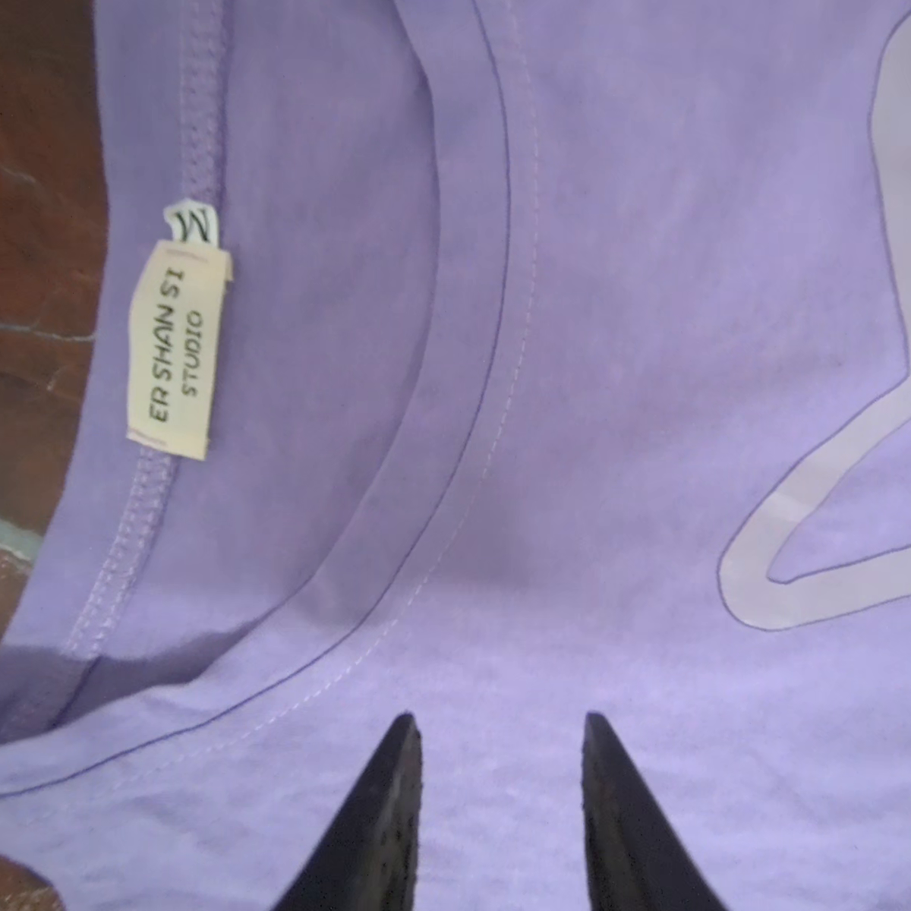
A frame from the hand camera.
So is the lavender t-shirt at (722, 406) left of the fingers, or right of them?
right
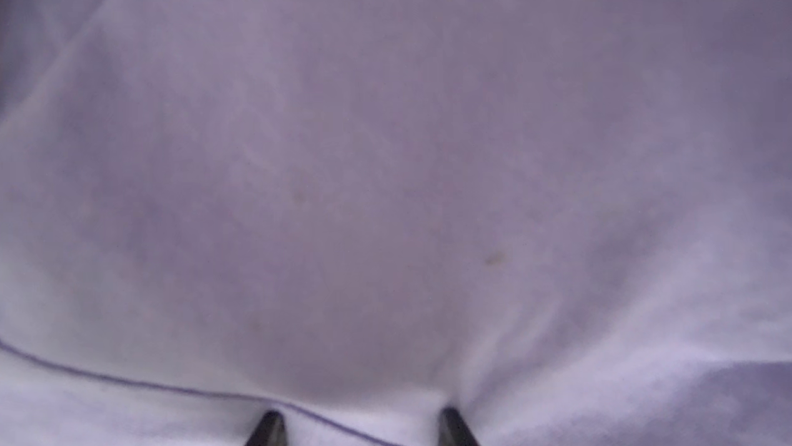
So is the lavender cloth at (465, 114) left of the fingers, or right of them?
right
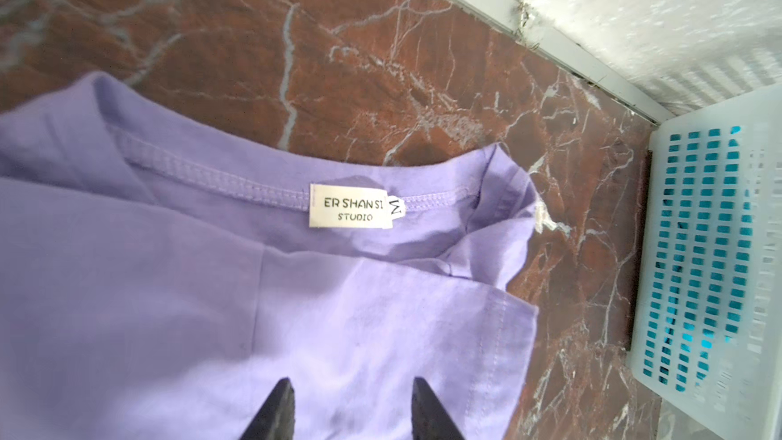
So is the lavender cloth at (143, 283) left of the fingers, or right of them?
left
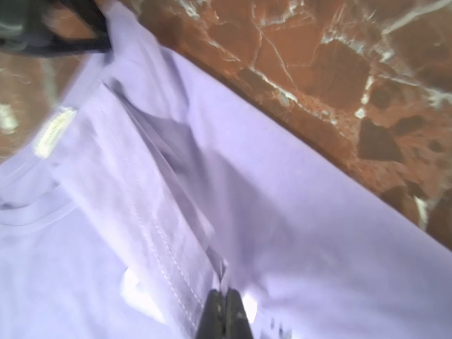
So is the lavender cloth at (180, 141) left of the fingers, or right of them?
left
